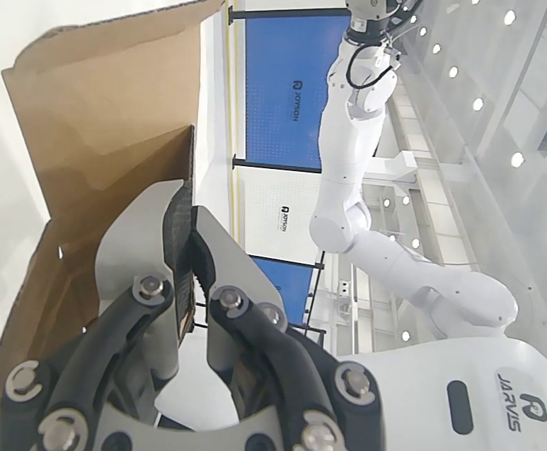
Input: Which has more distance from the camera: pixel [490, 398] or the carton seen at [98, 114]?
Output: The more distant is pixel [490, 398].
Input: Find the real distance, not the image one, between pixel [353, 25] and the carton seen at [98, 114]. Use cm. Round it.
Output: That's roughly 56 centimeters.
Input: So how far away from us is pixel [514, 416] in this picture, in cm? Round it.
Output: The depth is 45 centimeters.
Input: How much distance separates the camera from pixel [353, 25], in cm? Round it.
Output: Roughly 55 centimeters.
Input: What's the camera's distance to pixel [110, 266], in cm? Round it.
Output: 9 centimeters, roughly.
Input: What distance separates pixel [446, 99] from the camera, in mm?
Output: It's about 6864 millimeters away.
